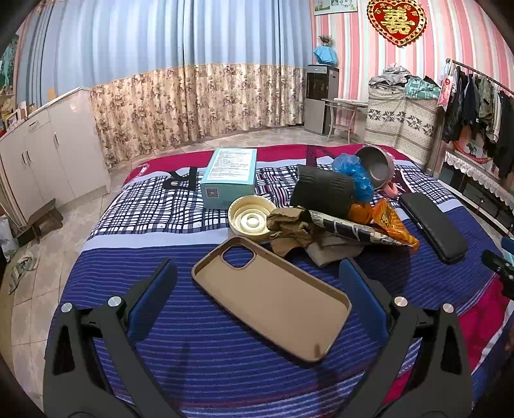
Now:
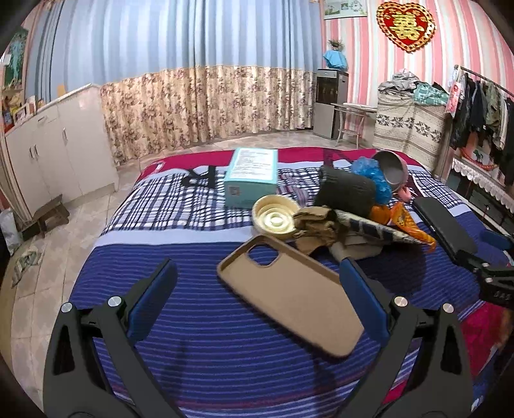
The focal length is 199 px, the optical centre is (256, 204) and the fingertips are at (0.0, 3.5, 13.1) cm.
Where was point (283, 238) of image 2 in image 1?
[259, 240]
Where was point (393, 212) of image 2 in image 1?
[376, 209]
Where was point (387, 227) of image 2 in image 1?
[366, 227]
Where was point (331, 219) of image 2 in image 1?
[304, 220]
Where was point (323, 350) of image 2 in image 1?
[295, 354]
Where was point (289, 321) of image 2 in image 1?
[261, 323]
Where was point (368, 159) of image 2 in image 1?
[350, 156]
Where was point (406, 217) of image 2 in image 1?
[391, 214]
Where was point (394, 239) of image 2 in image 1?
[371, 240]
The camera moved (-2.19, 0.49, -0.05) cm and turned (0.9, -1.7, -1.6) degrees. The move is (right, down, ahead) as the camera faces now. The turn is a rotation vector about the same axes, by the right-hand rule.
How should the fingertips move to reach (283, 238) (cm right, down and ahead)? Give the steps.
Same point in image 1: (259, 240)
Lens distortion: small
With the camera's turn undone = (259, 240) rotated by (-0.9, 1.7, 1.6) degrees = (264, 243)
Shift in x = 264 - 283 = -19 px
Pixels from centre = 264 - 256 = 8 px
Depth = (focal length × move right - pixels from centre × move ahead) / shift = (199 × (-2.19) - 8 × (-0.05)) / (-19) = (-435.81 - (-0.4)) / (-19) = -435.41 / (-19) = 22.9 cm
Right of the camera = (x - centre x) × depth / focal length = (283 - 256) × 22.9 / 199 = 3.1 cm
Down from the camera = (y - centre y) × depth / focal length = (238 - 204) × 22.9 / 199 = 3.9 cm
Offset = (right, down, depth) - fingertips = (3.1, 3.9, 22.9) - (0.0, 3.5, 13.1) = (3.1, 0.4, 9.8) cm
If I closed now, would that point be between the fingertips? no
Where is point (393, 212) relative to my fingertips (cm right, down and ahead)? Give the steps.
Same point in image 1: (376, 209)
Lens distortion: too large to triangulate
Estimated depth ≈ 23.2 cm
Right of the camera ≈ 19.3 cm
Down from the camera ≈ 1.1 cm
Offset = (right, down, depth) - fingertips = (19.3, 1.1, 23.2) - (0.0, 3.5, 13.1) = (19.3, -2.4, 10.1) cm
If I closed now, would that point be between the fingertips? no
